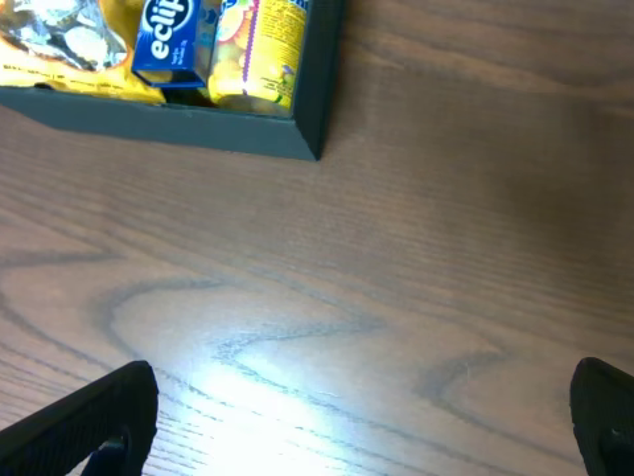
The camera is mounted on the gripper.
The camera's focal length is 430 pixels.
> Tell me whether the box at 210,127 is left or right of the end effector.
Pretty sure it's left.
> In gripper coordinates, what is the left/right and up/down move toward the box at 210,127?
In gripper coordinates, pointing the fingers straight at the box at 210,127 calls for a shift of 9.0 cm to the left and 2.3 cm up.
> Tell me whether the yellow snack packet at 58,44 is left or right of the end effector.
Pretty sure it's left.
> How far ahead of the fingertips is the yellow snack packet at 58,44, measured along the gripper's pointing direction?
19.1 cm in the pointing direction.
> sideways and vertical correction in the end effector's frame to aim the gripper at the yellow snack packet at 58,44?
Shift 17.1 cm to the left and 7.0 cm up.
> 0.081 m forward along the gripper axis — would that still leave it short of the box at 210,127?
Yes.
